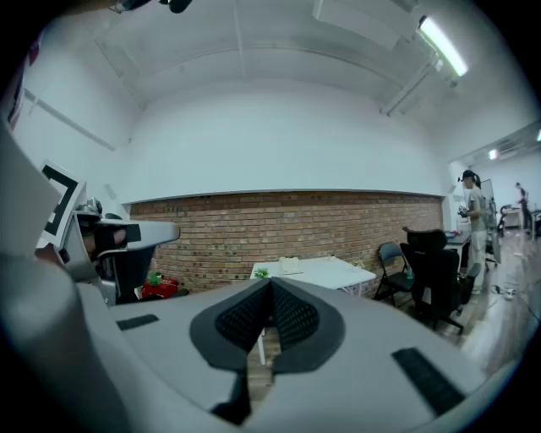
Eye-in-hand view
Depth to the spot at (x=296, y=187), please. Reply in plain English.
In camera coordinates, the spot at (x=296, y=187) has a depth of 1.12 m.
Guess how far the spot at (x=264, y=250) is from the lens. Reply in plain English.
From where the picture was taken, the spot at (x=264, y=250) is about 1.20 m away.
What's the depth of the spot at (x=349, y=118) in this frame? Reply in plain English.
From the lens, the spot at (x=349, y=118) is about 1.24 m away.
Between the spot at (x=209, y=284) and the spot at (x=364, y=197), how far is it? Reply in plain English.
The spot at (x=364, y=197) and the spot at (x=209, y=284) are 1.96 m apart.
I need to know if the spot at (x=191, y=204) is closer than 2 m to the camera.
yes
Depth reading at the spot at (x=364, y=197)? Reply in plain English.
The photo places the spot at (x=364, y=197) at a depth of 1.28 m.
